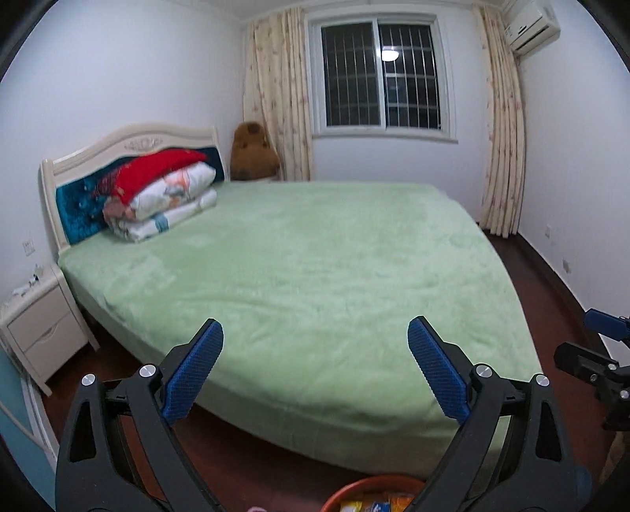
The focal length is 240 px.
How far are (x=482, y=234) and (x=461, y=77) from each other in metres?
2.013

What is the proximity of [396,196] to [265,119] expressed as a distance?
6.267 ft

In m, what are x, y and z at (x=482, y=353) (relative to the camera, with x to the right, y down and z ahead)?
(0.271, 0.158, 0.305)

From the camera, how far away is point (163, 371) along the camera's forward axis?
0.238ft

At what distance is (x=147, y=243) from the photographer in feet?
3.039

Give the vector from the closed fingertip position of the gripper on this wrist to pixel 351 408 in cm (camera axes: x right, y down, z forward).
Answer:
(4.7, 16.8, 14.6)

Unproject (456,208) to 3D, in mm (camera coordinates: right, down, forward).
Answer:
(699, -240, 1058)

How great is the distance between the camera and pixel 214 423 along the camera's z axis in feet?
2.186

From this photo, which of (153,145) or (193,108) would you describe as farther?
(193,108)

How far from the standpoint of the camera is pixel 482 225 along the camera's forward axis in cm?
204.9

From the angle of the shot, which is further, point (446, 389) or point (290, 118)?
point (290, 118)

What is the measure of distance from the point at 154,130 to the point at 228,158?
0.996m

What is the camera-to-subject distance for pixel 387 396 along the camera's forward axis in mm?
276

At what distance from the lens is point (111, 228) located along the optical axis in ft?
3.504

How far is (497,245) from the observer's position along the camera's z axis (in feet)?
6.036

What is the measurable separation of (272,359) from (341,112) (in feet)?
8.966

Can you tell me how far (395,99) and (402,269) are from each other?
2.412 m

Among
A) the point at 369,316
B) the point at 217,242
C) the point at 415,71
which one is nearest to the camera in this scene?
the point at 369,316

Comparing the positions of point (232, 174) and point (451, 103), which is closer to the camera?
point (451, 103)

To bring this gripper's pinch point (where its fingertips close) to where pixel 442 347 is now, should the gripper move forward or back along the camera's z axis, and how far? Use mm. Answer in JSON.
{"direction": "back", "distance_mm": 43}

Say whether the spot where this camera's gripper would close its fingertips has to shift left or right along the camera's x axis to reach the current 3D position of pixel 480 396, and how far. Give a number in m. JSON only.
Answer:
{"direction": "right", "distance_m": 0.054}

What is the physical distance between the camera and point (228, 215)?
47.54 inches

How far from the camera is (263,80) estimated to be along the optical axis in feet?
7.098

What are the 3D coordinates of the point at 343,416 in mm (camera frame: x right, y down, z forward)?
(37, 219, 279)

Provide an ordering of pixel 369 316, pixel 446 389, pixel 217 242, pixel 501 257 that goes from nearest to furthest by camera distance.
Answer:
1. pixel 446 389
2. pixel 369 316
3. pixel 217 242
4. pixel 501 257

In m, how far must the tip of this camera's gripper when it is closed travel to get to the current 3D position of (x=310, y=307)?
0.343

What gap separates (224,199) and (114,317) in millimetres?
1253
